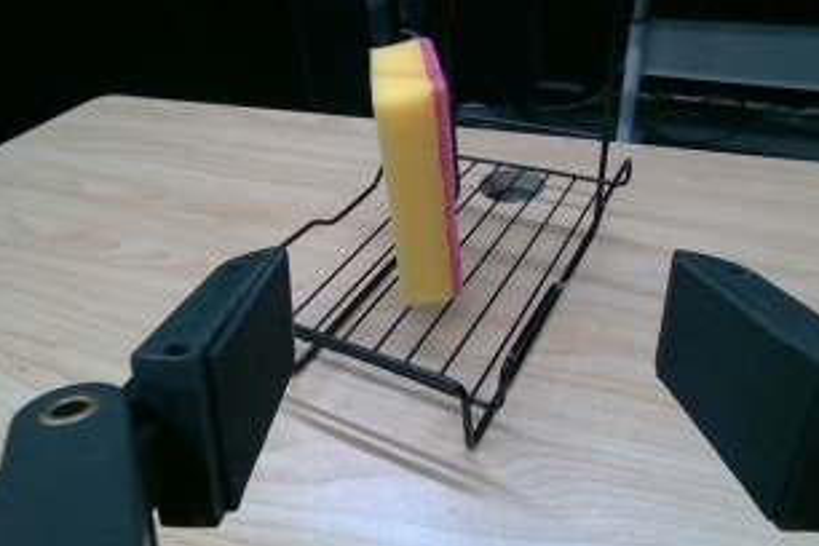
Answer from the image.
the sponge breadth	3 centimeters
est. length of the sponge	12 centimeters
